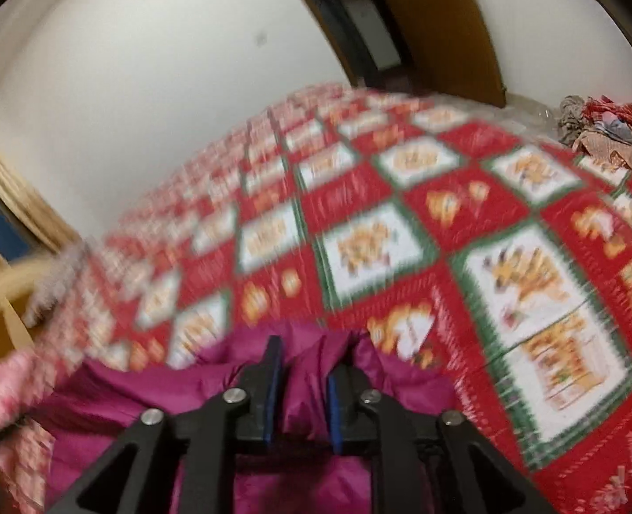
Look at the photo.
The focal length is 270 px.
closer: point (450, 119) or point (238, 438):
point (238, 438)
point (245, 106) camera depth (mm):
1692
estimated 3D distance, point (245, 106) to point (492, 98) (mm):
1816
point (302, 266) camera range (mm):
248
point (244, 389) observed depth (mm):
76
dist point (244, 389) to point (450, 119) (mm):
400
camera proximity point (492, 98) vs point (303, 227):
point (303, 227)
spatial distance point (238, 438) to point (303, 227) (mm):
245
